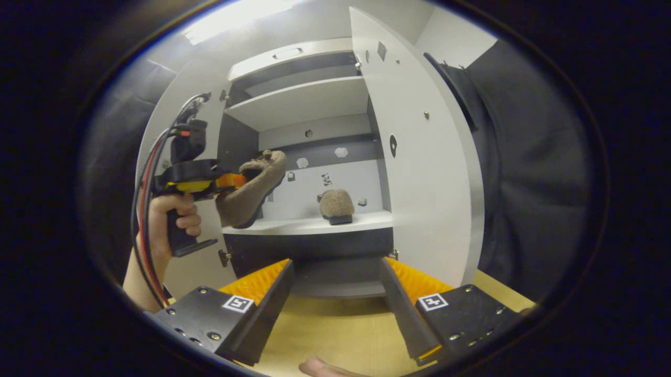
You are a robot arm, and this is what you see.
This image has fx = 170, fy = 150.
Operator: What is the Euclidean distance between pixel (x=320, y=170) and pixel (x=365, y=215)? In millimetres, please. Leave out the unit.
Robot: 287
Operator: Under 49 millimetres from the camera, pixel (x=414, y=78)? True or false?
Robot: false
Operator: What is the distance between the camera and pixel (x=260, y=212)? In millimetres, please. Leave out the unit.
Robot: 664
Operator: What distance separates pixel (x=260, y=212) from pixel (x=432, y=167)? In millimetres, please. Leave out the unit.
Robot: 680
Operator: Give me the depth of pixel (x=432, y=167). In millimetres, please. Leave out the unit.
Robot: 139
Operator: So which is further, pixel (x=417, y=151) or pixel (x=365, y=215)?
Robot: pixel (x=365, y=215)
